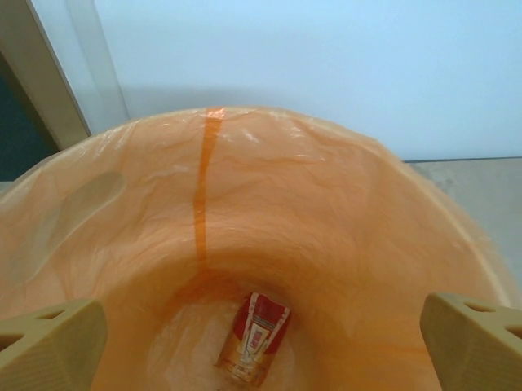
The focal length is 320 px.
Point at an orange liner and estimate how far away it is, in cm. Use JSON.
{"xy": [326, 212], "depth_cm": 26.2}
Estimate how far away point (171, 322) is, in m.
0.407
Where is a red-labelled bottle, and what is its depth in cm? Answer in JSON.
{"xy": [254, 336], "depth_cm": 34.7}
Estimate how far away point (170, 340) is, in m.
0.397
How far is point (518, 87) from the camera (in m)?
0.508
